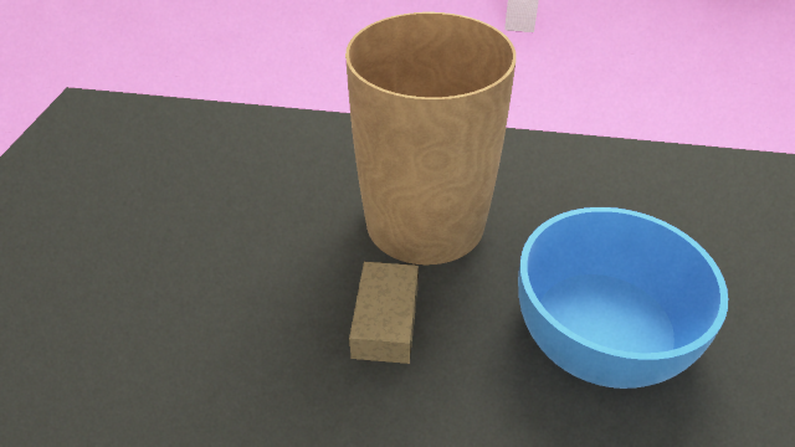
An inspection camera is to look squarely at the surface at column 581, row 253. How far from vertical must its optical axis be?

68°

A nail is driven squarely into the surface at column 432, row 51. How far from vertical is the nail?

89°

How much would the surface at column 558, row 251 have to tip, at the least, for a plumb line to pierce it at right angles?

74°

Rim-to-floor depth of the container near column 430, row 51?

11 centimetres

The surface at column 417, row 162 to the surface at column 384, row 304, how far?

8 centimetres

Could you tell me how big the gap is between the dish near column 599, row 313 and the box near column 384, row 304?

5 centimetres

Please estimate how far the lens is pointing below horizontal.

44°

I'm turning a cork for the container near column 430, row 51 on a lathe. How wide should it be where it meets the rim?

8 centimetres

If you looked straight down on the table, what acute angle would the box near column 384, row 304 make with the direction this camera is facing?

6°

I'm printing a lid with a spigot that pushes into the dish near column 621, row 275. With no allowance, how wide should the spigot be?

9 centimetres

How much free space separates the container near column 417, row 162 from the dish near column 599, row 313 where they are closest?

3 centimetres

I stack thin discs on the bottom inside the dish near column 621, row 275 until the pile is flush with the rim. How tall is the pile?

4 centimetres

